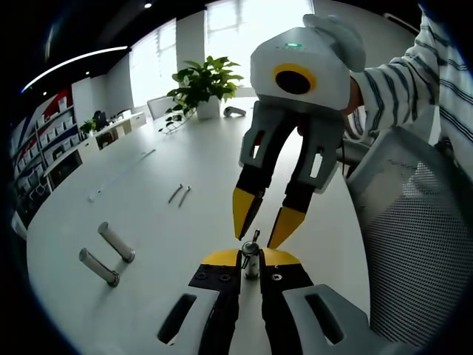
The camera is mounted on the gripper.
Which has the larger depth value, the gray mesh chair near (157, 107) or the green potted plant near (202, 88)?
gray mesh chair

